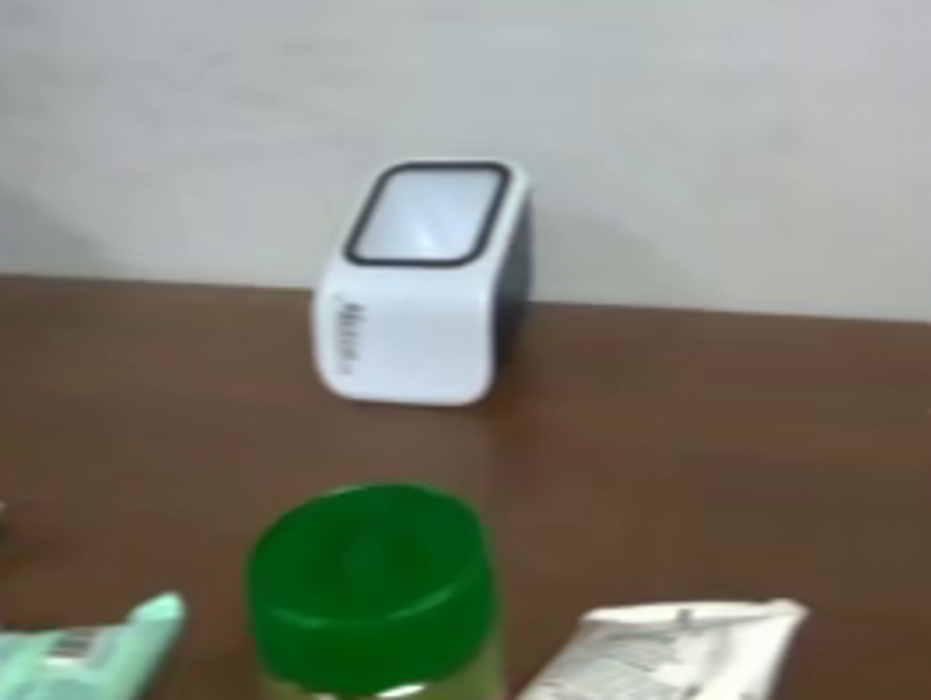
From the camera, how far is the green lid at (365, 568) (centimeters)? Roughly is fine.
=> 29 cm
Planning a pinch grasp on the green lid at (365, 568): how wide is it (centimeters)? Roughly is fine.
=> 6 cm
